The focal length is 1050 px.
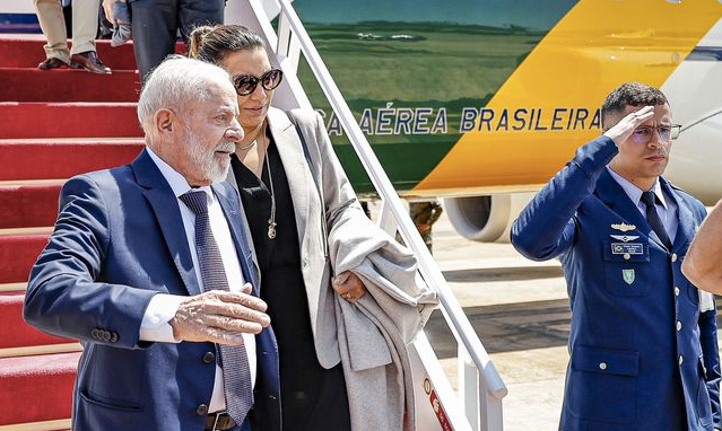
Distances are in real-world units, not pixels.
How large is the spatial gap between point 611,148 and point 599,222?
247 mm

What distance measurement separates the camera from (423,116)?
757 cm

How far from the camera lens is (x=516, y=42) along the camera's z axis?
7.85 meters

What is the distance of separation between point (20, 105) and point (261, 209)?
267 cm

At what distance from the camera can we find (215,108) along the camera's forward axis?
2135 mm

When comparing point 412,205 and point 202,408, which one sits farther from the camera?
point 412,205

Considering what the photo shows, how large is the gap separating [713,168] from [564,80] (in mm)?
1994

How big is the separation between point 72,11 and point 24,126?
0.83m

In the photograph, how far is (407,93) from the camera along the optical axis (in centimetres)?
747

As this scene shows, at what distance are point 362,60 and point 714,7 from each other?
11.3 ft

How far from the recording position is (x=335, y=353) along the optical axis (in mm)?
2460

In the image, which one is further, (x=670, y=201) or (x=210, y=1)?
(x=210, y=1)

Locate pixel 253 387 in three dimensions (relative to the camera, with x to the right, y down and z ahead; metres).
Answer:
(-0.22, 0.36, 2.25)

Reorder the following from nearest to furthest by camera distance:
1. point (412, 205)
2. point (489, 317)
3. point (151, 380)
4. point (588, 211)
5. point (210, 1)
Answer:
point (151, 380)
point (588, 211)
point (210, 1)
point (489, 317)
point (412, 205)

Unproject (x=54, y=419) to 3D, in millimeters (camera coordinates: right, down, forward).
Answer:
(-983, 659, 3528)

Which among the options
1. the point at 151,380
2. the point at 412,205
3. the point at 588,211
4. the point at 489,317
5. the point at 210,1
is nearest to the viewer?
the point at 151,380

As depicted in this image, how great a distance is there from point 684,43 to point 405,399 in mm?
6814

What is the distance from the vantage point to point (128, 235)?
7.02 ft

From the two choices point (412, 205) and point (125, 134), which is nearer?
point (125, 134)

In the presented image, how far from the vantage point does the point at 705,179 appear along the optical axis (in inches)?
361

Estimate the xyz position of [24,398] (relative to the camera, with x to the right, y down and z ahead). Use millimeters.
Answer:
(-1067, 586, 3492)

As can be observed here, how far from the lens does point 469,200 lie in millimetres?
11890

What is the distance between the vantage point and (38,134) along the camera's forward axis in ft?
16.0
